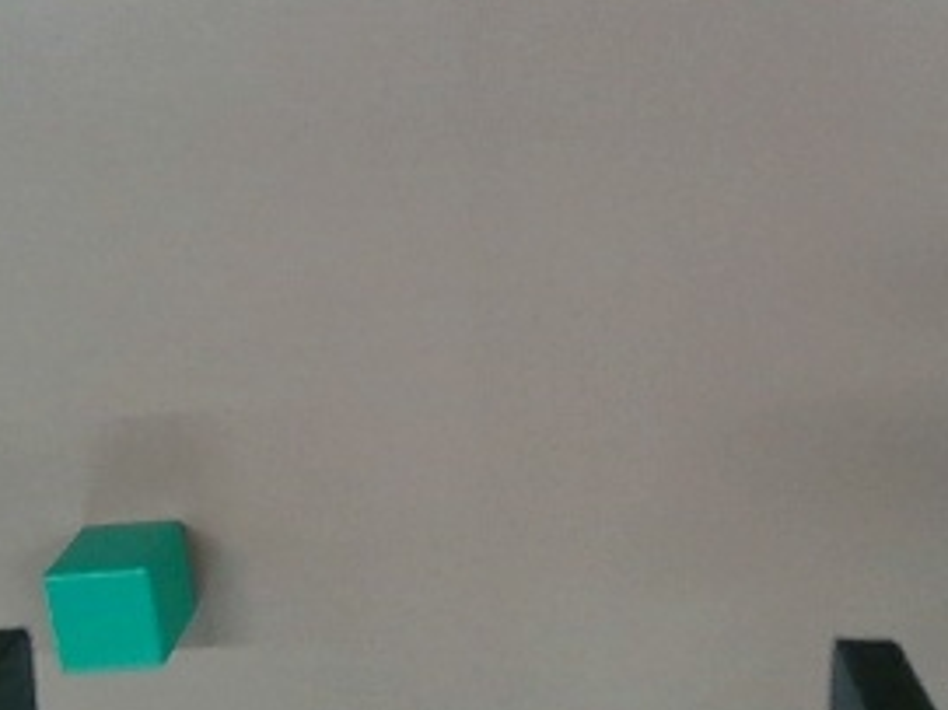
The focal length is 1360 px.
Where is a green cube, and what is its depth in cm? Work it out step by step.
Location: (120, 585)
Opposite edges: (115, 524), (126, 667)
Span in pixels = √((126 − 115)² + (667 − 524)²) = 143 px
Real span ≈ 6.4 cm
Depth = focal length × real span / span in pixels = 1360 × 6.4 / 143 = 60.9 cm
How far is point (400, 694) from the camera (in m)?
0.653
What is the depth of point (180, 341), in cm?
62.3
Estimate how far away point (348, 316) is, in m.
0.617
